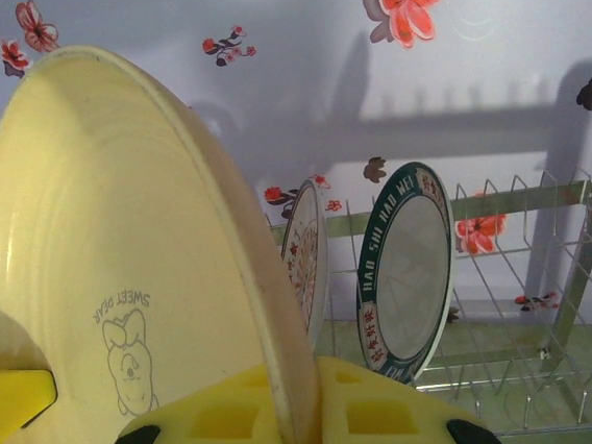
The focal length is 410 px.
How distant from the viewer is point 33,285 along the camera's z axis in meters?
0.178

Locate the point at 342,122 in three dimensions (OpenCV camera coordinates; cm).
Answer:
(6.3, -13.4, 54.8)

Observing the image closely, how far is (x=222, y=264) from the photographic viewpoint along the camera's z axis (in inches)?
4.38

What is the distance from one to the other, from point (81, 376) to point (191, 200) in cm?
10.8

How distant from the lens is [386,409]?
0.071 meters

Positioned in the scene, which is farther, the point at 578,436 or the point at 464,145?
the point at 464,145

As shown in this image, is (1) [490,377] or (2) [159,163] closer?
(2) [159,163]

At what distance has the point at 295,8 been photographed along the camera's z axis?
1.552 ft

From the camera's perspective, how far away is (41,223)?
17.0cm

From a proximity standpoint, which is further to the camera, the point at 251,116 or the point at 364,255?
the point at 251,116

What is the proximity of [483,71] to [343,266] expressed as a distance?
37.1 centimetres

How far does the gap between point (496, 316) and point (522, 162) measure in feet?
0.996

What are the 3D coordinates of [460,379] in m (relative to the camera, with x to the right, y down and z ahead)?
(0.254, 0.244, 0.626)

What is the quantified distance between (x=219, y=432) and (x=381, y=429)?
1.12 inches

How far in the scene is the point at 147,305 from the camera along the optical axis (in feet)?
0.462

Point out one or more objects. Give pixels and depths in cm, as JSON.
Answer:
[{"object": "dish rack", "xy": [542, 313], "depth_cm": 67.7}]

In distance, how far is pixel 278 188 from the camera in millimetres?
635

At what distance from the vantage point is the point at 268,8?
1.571ft
